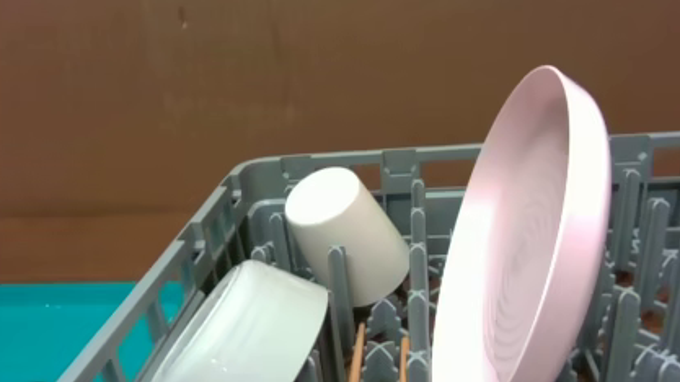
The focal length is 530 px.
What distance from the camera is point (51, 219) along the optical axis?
69.9 cm

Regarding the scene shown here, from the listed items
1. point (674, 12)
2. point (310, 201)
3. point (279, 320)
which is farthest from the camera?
point (674, 12)

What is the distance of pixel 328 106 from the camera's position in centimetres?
60.5

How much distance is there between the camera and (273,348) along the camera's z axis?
0.242m

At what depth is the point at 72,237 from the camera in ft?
2.078

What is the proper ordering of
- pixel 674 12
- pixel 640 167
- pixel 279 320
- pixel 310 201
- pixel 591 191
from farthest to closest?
pixel 674 12 > pixel 640 167 > pixel 310 201 > pixel 279 320 > pixel 591 191

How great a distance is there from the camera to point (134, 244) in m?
0.600

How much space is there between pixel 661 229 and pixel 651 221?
0.41 inches

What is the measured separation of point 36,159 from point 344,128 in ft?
1.367

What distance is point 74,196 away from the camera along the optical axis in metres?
0.699

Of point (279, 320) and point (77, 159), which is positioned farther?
point (77, 159)

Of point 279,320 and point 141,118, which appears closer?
point 279,320

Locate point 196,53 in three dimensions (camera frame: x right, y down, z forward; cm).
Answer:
(-16.3, -15.5, 59.9)

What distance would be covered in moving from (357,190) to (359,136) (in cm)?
25.8

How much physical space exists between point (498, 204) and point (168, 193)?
1.540ft

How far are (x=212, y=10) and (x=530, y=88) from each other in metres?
0.407

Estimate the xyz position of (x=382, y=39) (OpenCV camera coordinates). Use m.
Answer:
(0.044, -0.158, 0.570)

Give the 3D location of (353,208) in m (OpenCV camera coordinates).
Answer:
(0.008, 0.012, 0.356)

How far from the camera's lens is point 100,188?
2.258 feet

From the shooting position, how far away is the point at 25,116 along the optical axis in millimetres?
662

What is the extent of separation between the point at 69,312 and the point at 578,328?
44.3 cm

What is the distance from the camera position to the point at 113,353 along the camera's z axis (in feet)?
0.874

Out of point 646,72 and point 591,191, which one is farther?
point 646,72
